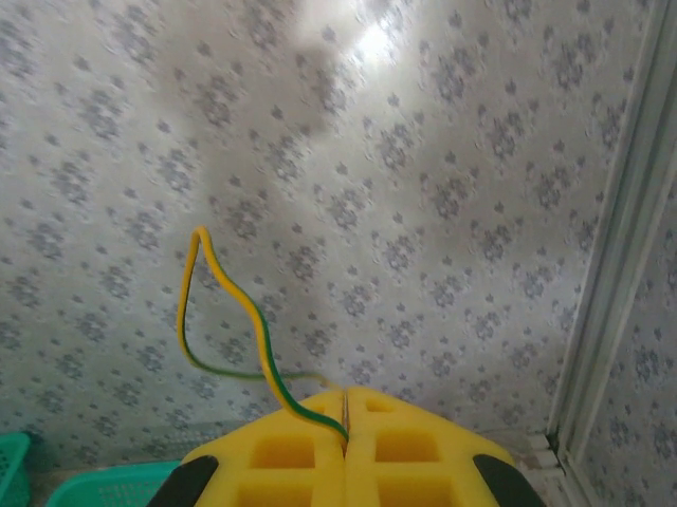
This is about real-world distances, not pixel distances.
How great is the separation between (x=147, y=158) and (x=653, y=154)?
51.6cm

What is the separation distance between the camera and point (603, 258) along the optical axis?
1.620 feet

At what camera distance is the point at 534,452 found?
2.099 feet

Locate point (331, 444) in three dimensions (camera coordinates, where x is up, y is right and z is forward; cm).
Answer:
(-3.1, -0.1, 6.8)

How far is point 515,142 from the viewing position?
0.432 meters

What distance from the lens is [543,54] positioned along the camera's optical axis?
15.38 inches

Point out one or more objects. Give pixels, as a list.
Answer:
- yellow-and-green cable (224, 285)

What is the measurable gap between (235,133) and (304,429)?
0.392 m

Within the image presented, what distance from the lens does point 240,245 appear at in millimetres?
485

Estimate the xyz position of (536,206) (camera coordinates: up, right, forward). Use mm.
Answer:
(55, 225, 471)

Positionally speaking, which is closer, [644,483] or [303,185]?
[303,185]

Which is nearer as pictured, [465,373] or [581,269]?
[581,269]

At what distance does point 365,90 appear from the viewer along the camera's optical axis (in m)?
0.402

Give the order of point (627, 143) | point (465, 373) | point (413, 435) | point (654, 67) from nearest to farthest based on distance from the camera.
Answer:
1. point (413, 435)
2. point (654, 67)
3. point (627, 143)
4. point (465, 373)

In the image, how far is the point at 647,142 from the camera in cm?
41.1

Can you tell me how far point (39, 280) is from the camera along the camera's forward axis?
0.499 metres

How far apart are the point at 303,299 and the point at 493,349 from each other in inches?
11.01

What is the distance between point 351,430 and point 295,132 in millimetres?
384
